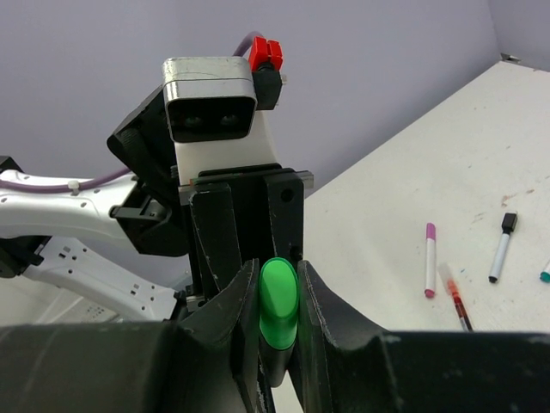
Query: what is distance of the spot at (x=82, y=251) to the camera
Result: That's 45.1 cm.
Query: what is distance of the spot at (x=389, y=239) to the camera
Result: That's 55.9 cm.
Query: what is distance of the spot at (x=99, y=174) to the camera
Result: That's 67.4 cm.
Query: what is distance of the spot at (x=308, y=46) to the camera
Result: That's 63.2 cm.
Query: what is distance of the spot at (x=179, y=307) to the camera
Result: That's 51.7 cm.
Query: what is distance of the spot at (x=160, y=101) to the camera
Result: That's 22.3 cm.
